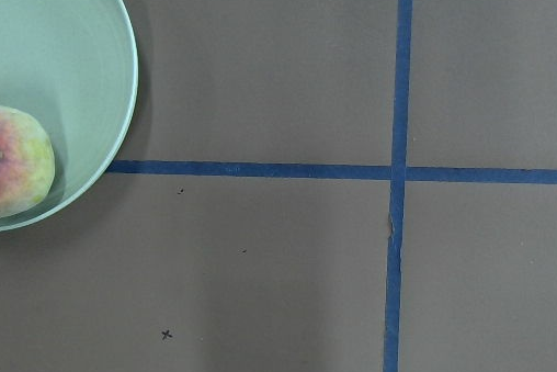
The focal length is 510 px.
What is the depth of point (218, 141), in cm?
37.4
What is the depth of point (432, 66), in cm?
36.2
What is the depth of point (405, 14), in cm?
36.3
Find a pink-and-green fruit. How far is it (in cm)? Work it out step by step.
Location: (14, 160)
Edge pixels: (14, 109), (14, 213)
Span in pixels = 213 - 109 = 104 px
Actual span: about 7.0 cm
Depth = focal length * actual span / span in pixels = 510 * 7.0 / 104 = 34.3 cm
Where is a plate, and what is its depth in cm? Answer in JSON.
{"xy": [56, 54], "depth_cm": 38.0}
